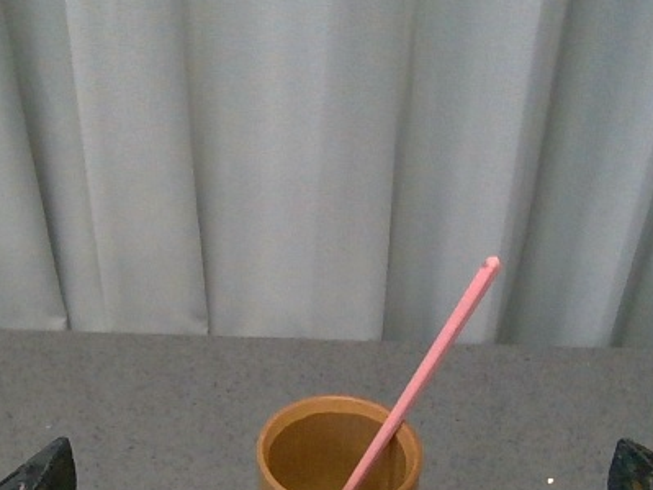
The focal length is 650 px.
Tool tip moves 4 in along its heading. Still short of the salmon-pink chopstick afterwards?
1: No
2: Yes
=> 2: Yes
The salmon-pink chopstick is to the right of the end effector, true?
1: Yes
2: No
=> 1: Yes
